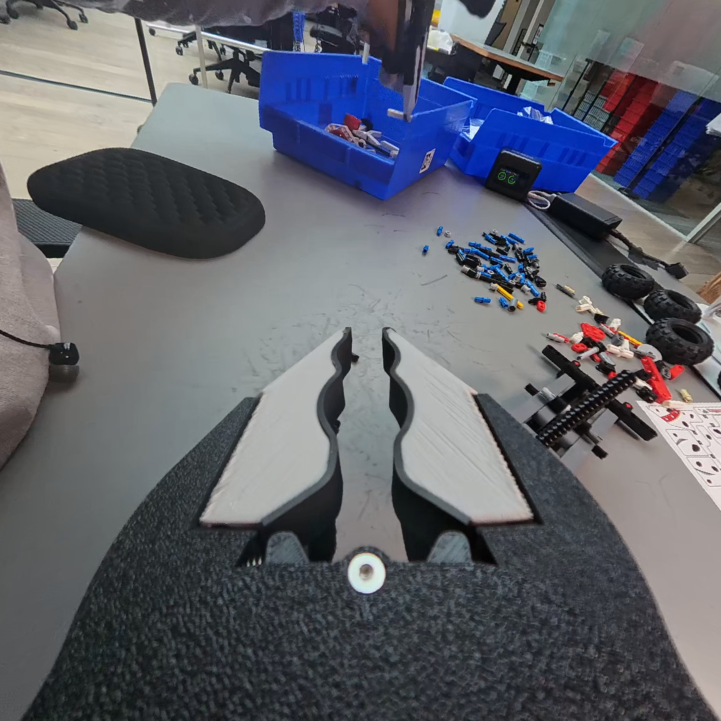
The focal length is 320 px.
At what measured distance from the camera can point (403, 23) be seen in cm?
42.3

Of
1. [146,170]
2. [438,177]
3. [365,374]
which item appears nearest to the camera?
[365,374]

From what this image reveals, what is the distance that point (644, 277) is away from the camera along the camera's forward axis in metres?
0.402

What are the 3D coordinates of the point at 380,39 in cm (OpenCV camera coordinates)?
(2.9, -43.5, 44.4)

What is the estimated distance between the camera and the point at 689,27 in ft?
10.326

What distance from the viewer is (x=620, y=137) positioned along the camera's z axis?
3941mm

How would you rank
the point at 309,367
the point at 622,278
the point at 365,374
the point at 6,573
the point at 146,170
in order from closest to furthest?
the point at 309,367
the point at 6,573
the point at 365,374
the point at 146,170
the point at 622,278

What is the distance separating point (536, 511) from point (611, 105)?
19.309 ft

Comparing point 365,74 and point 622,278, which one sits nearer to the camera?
point 622,278

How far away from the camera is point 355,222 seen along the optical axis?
38.7cm

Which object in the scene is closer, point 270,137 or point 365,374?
point 365,374

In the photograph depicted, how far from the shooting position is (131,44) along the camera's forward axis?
3113 millimetres

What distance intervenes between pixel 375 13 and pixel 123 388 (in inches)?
20.76

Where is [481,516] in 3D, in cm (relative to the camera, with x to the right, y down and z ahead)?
(2.4, 3.1, 6.3)

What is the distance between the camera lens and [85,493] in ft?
0.508

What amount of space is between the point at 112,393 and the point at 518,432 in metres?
0.211

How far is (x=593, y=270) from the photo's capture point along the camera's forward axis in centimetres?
45.0

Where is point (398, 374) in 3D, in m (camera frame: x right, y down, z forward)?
(0.013, 0.004, 0.103)

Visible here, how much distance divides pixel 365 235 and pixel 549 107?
6.260m

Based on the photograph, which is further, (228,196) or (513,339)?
(228,196)

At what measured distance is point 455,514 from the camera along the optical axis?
0.208 feet

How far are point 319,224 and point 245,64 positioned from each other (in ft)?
11.817

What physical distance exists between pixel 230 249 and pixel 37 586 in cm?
25.0
